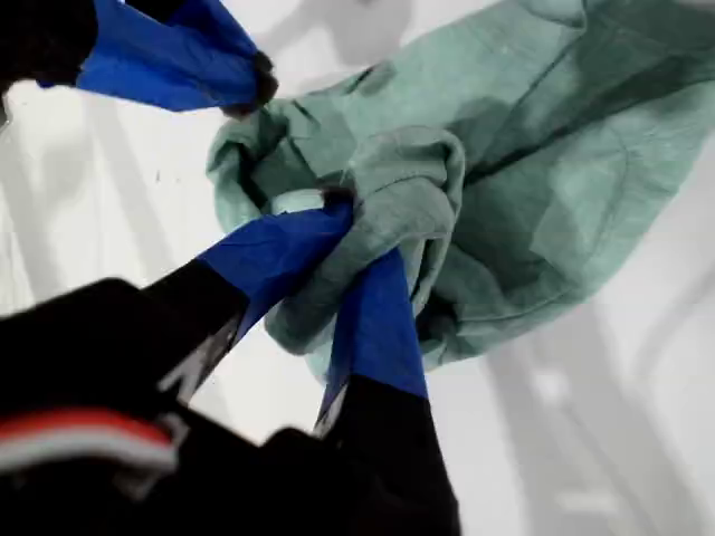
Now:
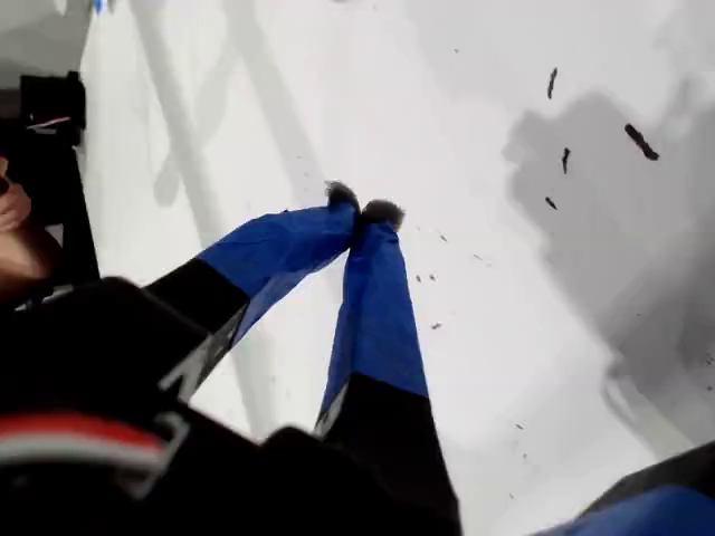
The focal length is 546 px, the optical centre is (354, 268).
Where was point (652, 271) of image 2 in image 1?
out of view
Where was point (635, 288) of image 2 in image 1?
out of view
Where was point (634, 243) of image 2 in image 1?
out of view
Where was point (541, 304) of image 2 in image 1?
out of view
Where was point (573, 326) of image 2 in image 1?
out of view
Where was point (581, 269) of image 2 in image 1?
out of view
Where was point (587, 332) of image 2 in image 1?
out of view
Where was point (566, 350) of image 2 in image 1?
out of view
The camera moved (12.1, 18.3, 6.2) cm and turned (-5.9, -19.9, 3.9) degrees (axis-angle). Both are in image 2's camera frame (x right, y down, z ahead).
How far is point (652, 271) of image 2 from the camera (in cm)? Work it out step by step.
Same point in image 1: out of view, so can't triangulate
Depth by eye ≈ 17.9 cm
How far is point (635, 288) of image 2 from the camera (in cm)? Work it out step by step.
Same point in image 1: out of view, so can't triangulate
Depth by eye ≈ 18.5 cm
